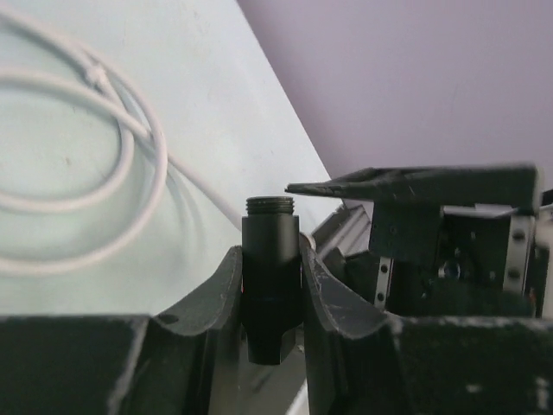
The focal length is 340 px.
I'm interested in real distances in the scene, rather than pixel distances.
The spot at (x=441, y=269) lies at a distance from the spot at (x=89, y=299) of about 31 cm.
From the camera's viewpoint, the farther of the spot at (x=77, y=352) and the spot at (x=3, y=201) is the spot at (x=3, y=201).
From where the picture was taken, the spot at (x=461, y=99) is about 67 cm away.
The range from the camera to the spot at (x=441, y=269) is 22 cm.
distance from the spot at (x=77, y=352) to the spot at (x=3, y=201) is roughly 34 cm
